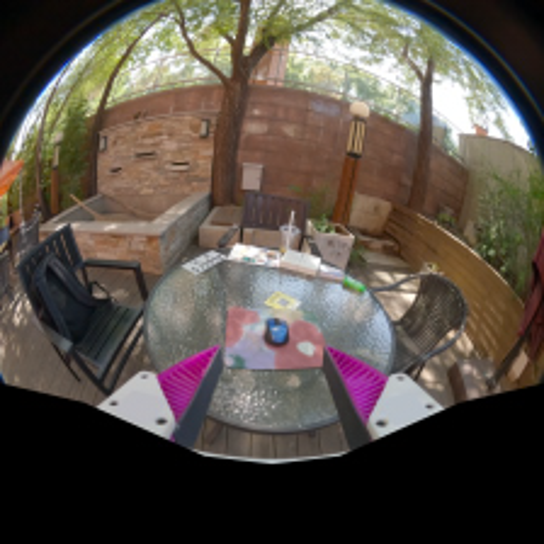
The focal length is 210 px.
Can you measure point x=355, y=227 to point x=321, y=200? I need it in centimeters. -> 80.7 cm.
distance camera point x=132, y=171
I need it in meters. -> 2.915 m.
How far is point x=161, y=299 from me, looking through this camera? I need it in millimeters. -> 578 mm.
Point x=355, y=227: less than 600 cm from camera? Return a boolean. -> True
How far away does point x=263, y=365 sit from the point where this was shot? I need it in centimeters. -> 44.7 cm.
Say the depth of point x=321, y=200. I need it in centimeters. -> 344.7 cm.
